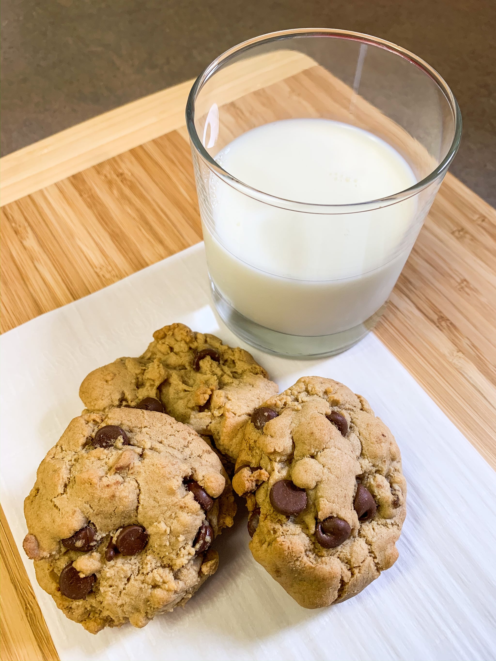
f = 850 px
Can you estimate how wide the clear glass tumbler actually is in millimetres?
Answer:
83
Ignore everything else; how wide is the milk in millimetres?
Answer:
72
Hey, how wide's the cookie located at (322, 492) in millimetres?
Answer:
70
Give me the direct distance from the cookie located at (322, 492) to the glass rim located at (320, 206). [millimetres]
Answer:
86
